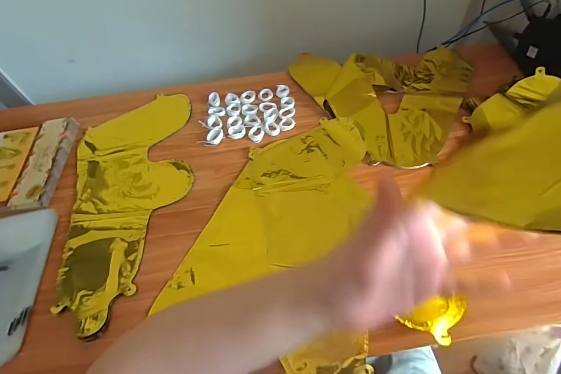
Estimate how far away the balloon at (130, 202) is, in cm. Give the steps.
Edges: (135, 109), (97, 334)
Physical span ≈ 37.7 cm
Apparent span = √((135 − 97)² + (334 − 109)²) = 228 px
Focal length ≈ 300 px
Distance from the camera = focal length × physical span ÷ apparent span = 300 × 37.7 ÷ 228 = 49.6 cm
